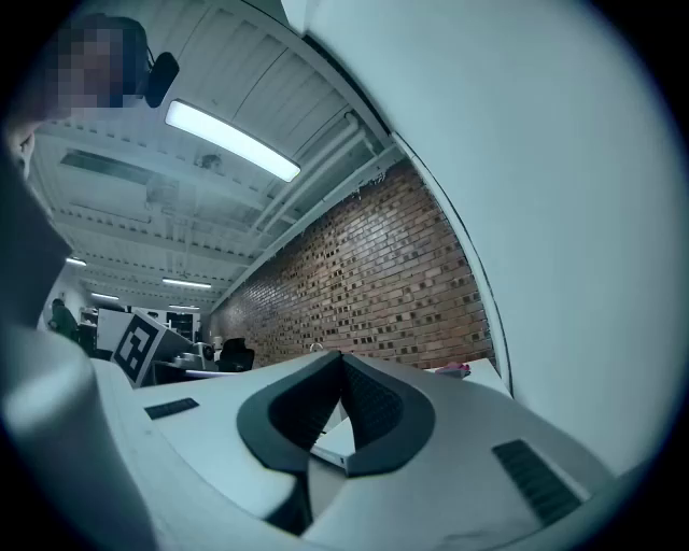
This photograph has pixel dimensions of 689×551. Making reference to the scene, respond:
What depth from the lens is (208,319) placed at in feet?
15.989

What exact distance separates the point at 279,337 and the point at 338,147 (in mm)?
2480

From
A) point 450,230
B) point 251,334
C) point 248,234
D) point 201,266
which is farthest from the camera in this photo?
point 201,266

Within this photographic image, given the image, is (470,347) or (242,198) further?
(242,198)

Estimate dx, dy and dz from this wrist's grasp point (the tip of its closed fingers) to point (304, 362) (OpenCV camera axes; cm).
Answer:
(-1.7, 0.3, -1.3)

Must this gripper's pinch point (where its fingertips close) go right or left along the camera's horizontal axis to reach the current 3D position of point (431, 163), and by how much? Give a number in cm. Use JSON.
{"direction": "right", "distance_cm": 46.6}

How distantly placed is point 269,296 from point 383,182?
2.304 metres

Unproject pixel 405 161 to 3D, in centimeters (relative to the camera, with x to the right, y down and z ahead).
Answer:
(63.5, -112.4, 138.0)

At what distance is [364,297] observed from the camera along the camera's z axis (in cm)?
140.2

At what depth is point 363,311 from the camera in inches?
54.28

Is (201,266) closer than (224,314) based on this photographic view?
Yes

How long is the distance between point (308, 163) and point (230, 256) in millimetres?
2844

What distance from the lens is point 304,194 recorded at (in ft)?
7.470

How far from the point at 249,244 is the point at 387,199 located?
114.20 inches

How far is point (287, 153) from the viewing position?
5.292 feet

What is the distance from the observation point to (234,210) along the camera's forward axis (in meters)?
2.190

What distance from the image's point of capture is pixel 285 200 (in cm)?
200.8

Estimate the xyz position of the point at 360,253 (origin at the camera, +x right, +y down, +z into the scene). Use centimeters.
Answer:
(17.3, -19.5, 152.4)

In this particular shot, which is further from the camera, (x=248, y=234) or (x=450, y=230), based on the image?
(x=248, y=234)

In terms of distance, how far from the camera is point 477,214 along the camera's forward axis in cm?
43.5

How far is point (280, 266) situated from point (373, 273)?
1.649 m

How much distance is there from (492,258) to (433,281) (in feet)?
2.103

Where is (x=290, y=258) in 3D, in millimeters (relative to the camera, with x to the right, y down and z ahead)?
(-758, -222, 2314)

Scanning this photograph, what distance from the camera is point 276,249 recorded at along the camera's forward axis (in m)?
2.670

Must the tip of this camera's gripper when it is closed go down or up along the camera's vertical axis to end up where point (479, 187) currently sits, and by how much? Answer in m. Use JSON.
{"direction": "up", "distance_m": 0.281}

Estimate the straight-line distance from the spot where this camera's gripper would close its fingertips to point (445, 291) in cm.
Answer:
114.1

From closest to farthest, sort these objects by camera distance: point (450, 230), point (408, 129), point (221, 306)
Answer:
point (408, 129), point (450, 230), point (221, 306)
